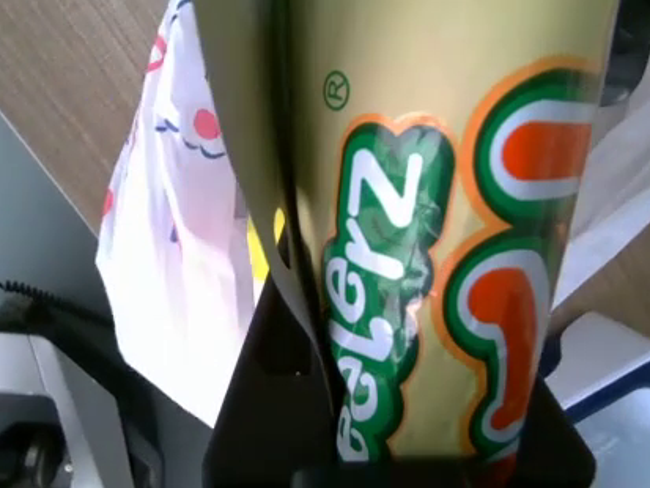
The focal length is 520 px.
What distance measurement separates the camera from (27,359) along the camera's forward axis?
29.58 inches

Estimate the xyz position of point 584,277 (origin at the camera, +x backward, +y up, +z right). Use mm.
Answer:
(-257, -17, 128)

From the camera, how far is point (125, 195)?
0.204 m

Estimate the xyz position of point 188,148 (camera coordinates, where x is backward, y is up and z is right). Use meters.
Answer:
(-0.178, 0.033, -0.048)

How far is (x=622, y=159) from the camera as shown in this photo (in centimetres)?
25.2

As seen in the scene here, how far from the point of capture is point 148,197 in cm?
19.7

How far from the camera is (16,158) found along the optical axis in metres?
0.820

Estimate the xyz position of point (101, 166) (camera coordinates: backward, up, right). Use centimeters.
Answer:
(-26.4, 4.1, -11.7)

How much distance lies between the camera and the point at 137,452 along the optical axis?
0.897m

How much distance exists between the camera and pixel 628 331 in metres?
0.268

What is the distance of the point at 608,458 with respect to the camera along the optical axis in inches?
10.75

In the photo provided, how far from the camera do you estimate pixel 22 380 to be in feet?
2.478
